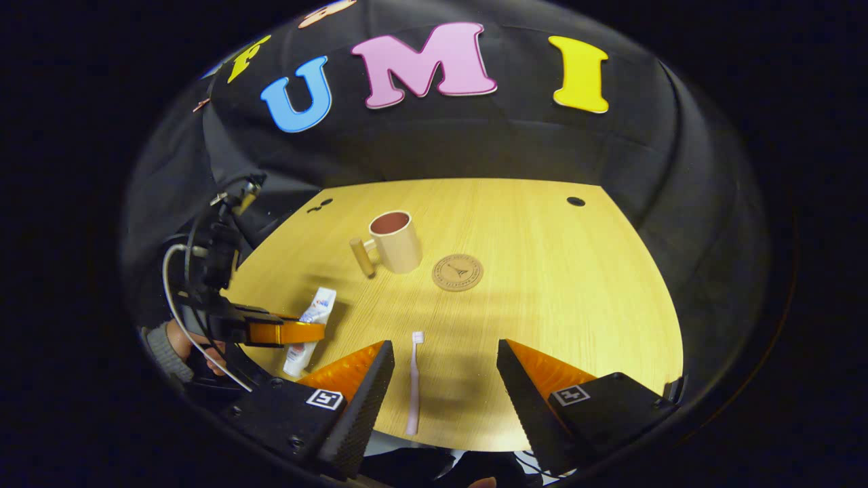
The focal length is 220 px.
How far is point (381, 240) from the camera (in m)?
0.339
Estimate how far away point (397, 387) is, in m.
0.221
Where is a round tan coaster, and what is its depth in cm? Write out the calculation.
Pixel: (456, 273)
Opposite edges: (432, 272), (482, 272)
Span in the image = 482 - 432 = 50 px
Real span ≈ 8.5 cm
Distance = focal length * real span / span in the image = 220 * 8.5 / 50 = 37.4 cm
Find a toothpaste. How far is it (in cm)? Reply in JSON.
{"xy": [317, 312], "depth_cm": 25.0}
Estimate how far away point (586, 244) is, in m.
0.360
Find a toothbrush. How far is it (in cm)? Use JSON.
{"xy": [417, 334], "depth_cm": 28.2}
